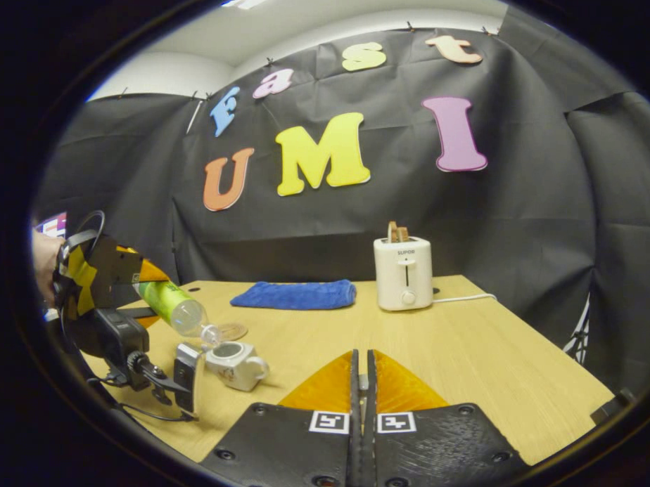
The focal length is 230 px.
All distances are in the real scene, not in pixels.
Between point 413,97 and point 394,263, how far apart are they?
0.66 m

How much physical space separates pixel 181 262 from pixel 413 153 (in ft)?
4.04

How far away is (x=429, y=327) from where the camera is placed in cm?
34.5

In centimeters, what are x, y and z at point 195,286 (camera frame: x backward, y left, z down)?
(-85.2, 57.7, 19.9)

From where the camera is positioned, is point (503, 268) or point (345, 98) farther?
point (345, 98)

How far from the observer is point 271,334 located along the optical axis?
40.2 centimetres

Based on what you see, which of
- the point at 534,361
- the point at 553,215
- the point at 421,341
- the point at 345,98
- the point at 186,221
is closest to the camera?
the point at 534,361

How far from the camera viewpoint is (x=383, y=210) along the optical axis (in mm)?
655

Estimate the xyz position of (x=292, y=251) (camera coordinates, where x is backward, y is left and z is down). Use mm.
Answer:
(-794, 115, 33)

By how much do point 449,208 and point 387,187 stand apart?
199mm

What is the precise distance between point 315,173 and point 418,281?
54.2 cm

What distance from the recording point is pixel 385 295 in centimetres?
45.9

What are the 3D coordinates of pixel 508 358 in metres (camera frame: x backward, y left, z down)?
(-0.184, -0.238, 0.178)

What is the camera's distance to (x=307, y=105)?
2.499 feet

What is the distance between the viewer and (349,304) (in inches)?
20.99

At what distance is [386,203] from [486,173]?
0.32 metres

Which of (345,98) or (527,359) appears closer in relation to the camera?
(527,359)

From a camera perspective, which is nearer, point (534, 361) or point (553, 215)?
point (534, 361)

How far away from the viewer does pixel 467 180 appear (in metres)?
0.52

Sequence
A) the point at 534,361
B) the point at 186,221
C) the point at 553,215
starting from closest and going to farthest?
the point at 534,361 → the point at 553,215 → the point at 186,221

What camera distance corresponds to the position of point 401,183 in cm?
61.7

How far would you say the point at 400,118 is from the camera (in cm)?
60.2

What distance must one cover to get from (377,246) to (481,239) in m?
0.34
